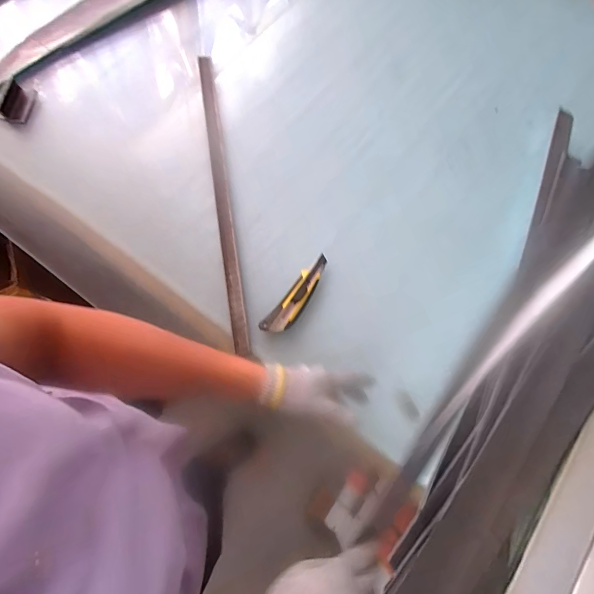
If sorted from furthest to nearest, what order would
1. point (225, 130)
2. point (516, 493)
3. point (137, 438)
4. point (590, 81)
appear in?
point (590, 81) > point (225, 130) > point (516, 493) > point (137, 438)

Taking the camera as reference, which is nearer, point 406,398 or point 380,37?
point 406,398

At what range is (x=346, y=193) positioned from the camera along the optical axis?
2.272 ft

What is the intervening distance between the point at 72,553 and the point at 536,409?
61.8 cm

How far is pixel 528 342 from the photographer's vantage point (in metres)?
0.562

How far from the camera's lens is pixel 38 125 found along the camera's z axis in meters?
0.704

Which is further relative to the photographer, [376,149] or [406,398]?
[376,149]

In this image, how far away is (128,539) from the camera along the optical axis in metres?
0.268

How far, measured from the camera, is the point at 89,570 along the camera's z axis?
220 mm

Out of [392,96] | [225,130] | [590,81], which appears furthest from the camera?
[590,81]

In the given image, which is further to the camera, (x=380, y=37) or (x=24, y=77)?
(x=380, y=37)

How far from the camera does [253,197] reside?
64.3 cm

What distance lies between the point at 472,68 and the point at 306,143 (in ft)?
1.485

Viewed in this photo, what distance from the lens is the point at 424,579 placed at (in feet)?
1.649

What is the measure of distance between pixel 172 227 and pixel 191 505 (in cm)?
43.6

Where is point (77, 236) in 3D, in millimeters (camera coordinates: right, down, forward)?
(-393, -108, 637)

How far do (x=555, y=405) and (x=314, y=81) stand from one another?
75.4 cm

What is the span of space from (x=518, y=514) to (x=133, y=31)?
1.122 metres

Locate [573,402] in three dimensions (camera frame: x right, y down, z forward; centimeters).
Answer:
(45.8, 17.5, 59.1)

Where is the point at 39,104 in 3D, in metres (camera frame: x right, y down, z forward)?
(-0.506, -0.379, 0.700)

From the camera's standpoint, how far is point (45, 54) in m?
0.687

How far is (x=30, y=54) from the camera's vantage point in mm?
673

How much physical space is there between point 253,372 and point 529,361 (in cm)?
44.5
